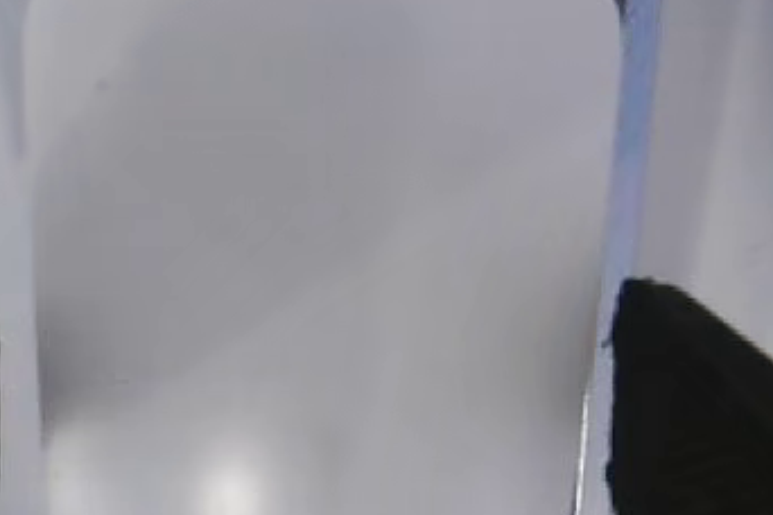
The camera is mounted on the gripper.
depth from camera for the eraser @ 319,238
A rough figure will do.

12 cm

